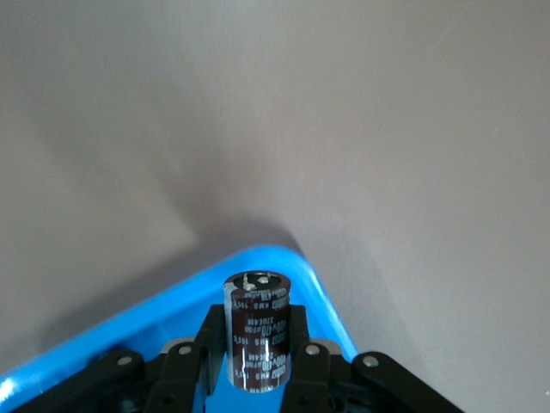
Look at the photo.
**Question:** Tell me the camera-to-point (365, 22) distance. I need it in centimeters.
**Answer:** Approximately 21.8 cm.

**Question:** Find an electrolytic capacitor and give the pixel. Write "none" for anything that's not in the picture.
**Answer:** (257, 330)

